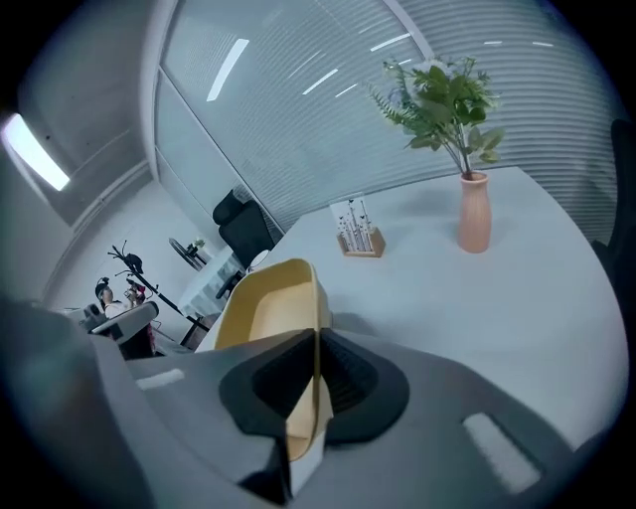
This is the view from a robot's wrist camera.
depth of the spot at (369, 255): 33.5 centimeters
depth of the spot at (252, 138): 62.3 centimeters
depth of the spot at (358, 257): 35.6 centimeters
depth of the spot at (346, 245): 37.1 centimeters
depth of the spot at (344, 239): 36.5 centimeters
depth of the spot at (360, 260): 34.4 centimeters
